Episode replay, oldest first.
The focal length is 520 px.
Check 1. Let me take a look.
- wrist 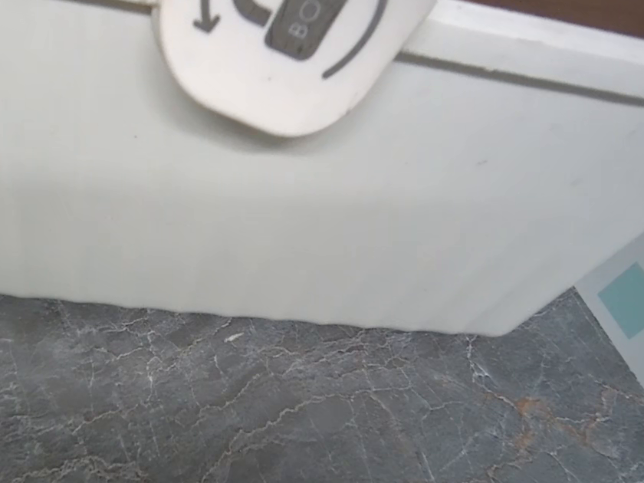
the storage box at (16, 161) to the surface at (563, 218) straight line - 0.178 meters
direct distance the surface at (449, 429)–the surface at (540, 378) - 0.062 meters
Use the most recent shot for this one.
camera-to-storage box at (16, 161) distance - 0.128 meters
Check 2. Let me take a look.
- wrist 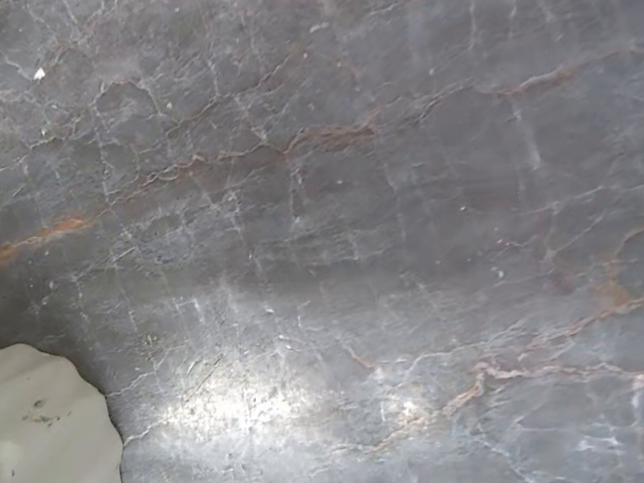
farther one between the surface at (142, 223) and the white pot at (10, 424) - the surface at (142, 223)
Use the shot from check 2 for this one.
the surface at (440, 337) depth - 0.200 meters
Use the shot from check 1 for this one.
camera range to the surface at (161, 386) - 0.183 meters
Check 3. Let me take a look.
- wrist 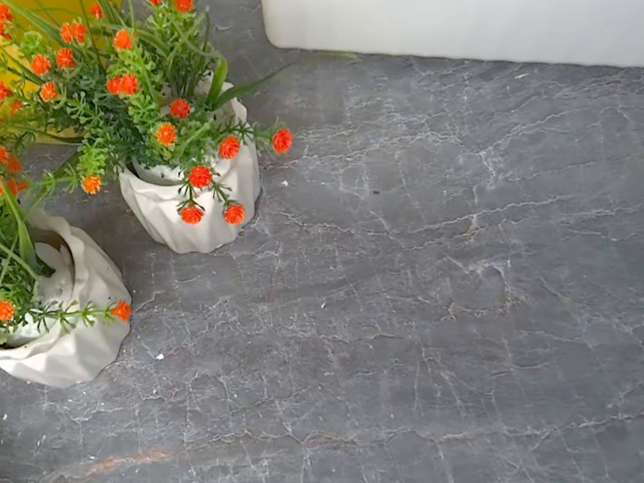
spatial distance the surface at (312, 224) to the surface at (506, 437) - 0.159 meters
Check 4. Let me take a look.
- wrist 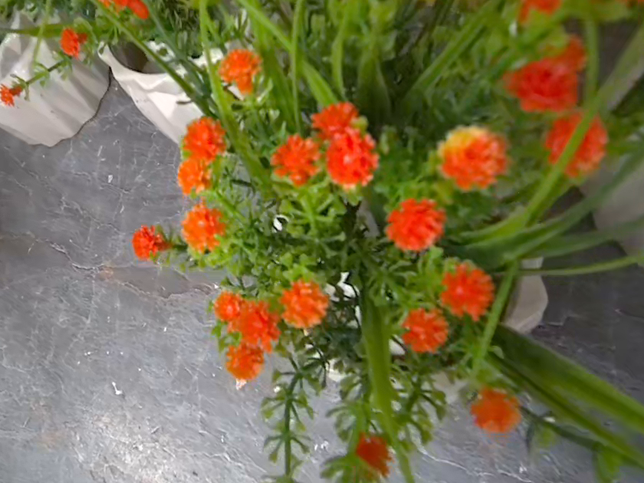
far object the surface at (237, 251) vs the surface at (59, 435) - the surface at (59, 435)
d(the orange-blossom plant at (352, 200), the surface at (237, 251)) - 0.024 meters
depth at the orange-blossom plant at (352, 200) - 0.105 meters
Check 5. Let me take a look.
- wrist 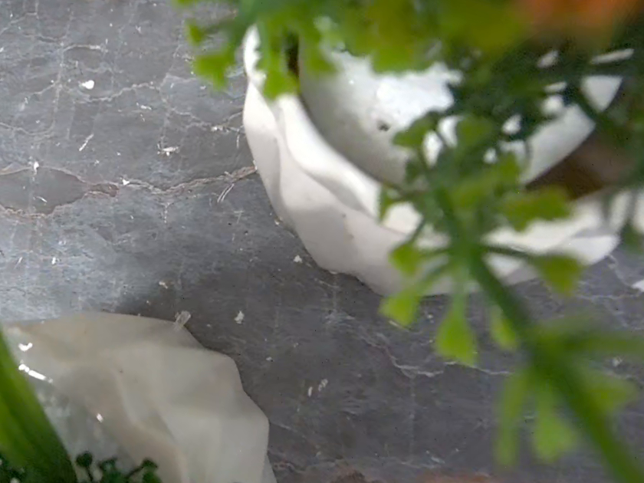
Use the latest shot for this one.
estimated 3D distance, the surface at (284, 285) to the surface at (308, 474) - 0.054 meters
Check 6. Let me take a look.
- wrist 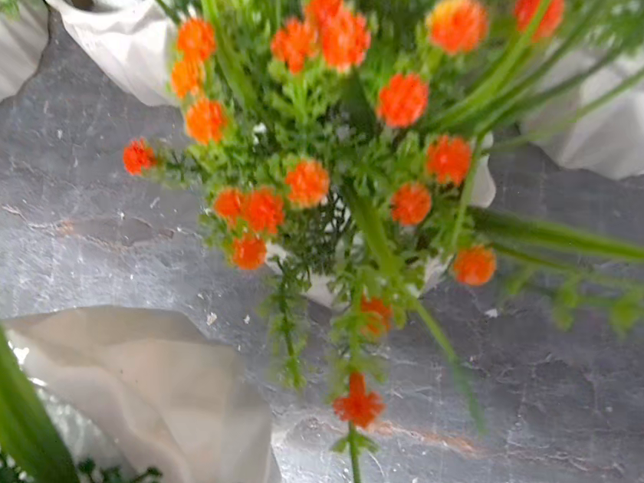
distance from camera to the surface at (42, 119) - 0.295 meters
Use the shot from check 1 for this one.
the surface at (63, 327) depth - 0.181 meters
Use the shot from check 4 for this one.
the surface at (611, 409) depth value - 0.107 meters
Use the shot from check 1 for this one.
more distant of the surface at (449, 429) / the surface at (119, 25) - the surface at (449, 429)
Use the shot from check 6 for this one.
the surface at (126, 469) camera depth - 0.090 meters
